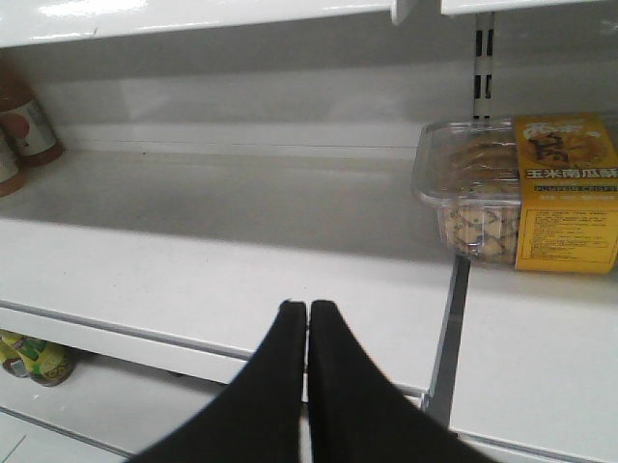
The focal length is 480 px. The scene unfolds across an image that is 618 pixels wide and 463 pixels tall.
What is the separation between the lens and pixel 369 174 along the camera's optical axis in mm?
624

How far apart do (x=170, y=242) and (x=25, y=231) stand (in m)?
0.236

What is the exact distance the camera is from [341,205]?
577 millimetres

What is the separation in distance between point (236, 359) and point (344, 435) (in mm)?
376

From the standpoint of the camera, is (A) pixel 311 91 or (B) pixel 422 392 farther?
(A) pixel 311 91

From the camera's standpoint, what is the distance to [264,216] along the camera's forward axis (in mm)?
588

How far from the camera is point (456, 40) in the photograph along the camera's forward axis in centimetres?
53.1

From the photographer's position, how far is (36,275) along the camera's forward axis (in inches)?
22.52

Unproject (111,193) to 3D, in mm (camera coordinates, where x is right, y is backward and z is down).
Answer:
(-289, -705, -35)

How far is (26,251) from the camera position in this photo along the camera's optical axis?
620 mm

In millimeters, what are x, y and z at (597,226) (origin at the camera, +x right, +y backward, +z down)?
(220, -365, 7)

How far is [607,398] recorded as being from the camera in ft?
1.060

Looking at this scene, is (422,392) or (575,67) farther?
(575,67)

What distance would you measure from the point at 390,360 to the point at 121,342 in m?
0.268

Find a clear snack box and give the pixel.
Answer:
(517, 192)

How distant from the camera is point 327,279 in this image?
18.66 inches

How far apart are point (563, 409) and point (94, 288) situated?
460 mm

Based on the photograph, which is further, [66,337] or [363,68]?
[363,68]
